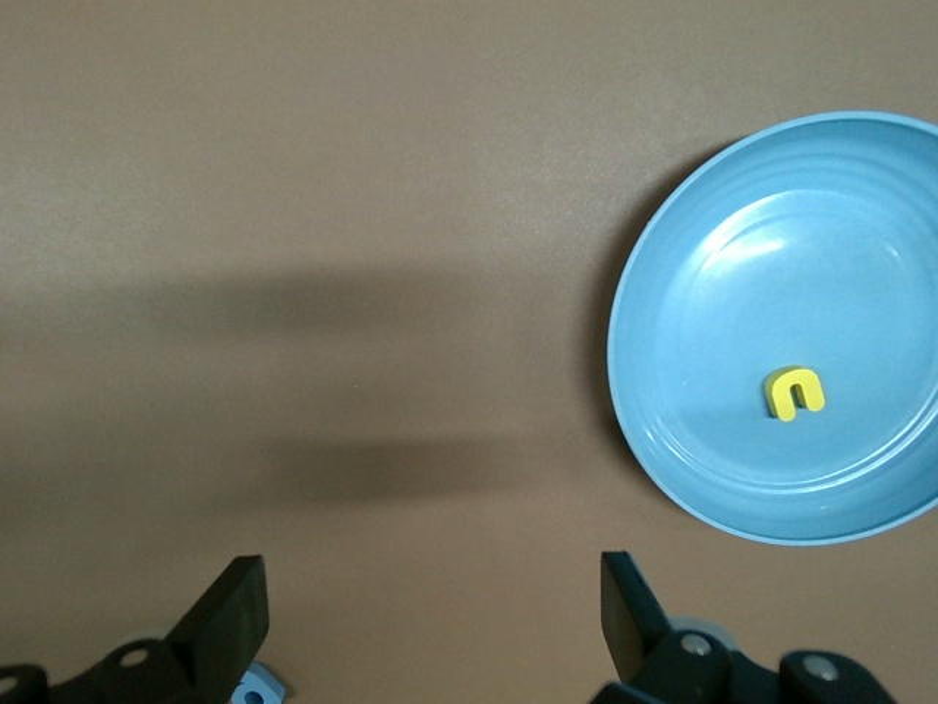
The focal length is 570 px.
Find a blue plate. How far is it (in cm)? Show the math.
Position in the image: (789, 255)
Endpoints: (773, 128), (773, 541)
Span in the image = 541 - 128 = 413 px
Real span ~ 19.1 cm
Depth = focal length * real span / span in the image = 570 * 19.1 / 413 = 26.4 cm
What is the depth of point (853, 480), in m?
0.281
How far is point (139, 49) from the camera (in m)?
0.251
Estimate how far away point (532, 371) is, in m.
0.280
